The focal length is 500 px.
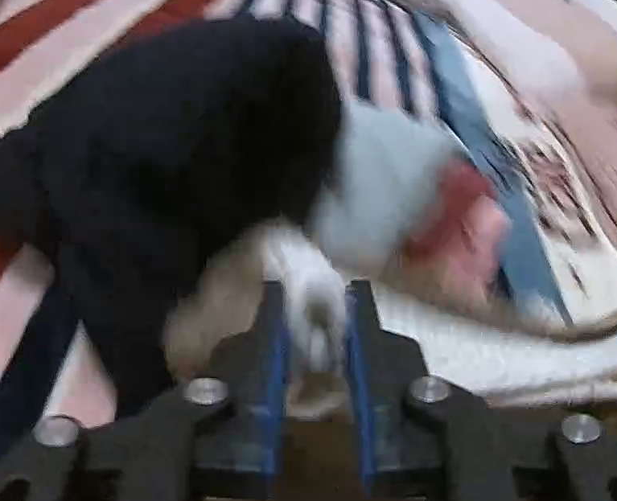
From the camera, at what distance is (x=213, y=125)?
0.732ft

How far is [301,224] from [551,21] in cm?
96.8

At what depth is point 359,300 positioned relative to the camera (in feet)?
0.374

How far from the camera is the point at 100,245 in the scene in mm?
232

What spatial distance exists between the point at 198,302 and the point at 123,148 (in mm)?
86

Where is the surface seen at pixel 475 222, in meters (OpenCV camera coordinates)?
(0.137, -0.020, 0.390)

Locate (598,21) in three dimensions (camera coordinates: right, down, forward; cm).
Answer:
(70.3, -52.3, 94.1)

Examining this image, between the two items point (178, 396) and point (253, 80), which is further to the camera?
point (253, 80)

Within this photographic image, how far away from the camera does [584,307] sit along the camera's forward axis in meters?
0.435

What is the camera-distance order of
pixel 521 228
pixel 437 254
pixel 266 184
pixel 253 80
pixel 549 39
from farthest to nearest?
pixel 549 39 > pixel 521 228 > pixel 437 254 > pixel 266 184 > pixel 253 80

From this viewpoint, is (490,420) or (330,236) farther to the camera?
(330,236)

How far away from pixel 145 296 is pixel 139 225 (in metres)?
0.035

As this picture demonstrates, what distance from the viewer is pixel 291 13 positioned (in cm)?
78.6

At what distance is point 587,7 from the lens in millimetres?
1111

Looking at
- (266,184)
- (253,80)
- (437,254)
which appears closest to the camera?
(253,80)

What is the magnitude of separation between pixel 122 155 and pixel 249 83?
0.072m

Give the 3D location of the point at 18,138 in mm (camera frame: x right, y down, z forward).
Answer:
(-214, -74, 310)

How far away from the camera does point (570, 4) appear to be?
40.41 inches

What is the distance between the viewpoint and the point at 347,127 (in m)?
0.309

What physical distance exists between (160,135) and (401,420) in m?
0.186

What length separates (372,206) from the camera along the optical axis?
29.0 cm

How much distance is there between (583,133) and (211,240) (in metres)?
0.653

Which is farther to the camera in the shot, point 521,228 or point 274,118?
point 521,228
